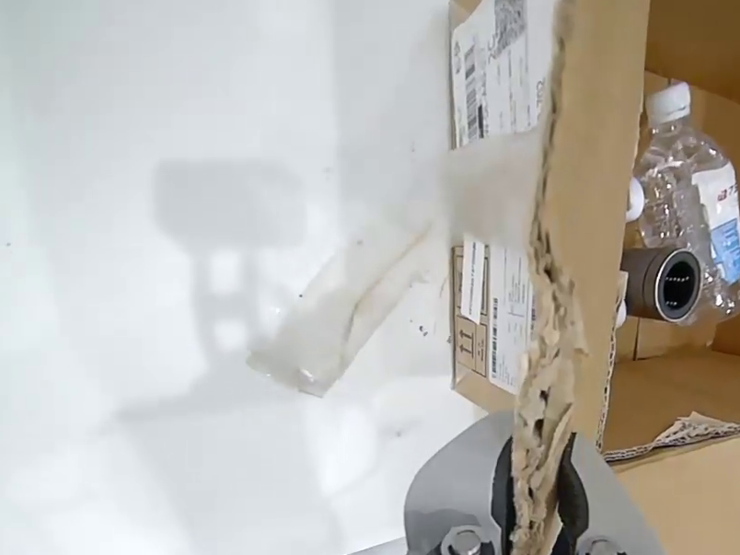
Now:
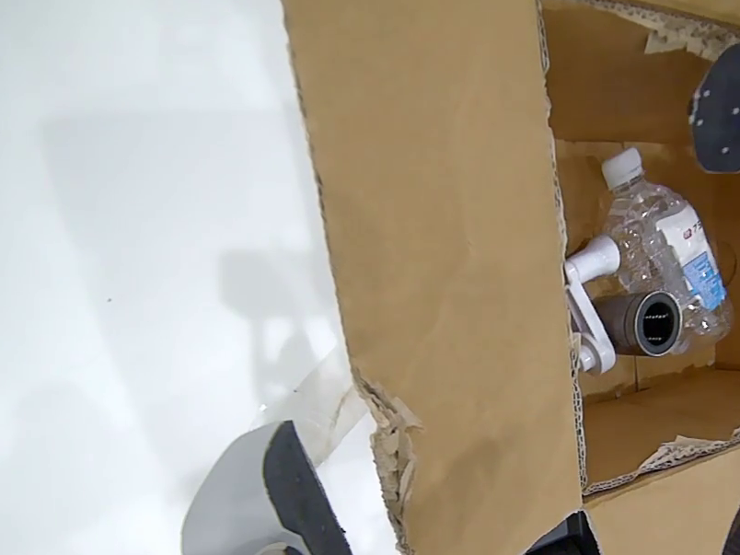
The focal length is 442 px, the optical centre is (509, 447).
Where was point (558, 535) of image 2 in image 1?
hidden
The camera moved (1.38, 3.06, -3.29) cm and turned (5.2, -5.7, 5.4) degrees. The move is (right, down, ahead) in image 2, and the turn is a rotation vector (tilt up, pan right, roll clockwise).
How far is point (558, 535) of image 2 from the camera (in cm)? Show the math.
In image 1: hidden, so can't triangulate
Depth by eye ≈ 94.6 cm
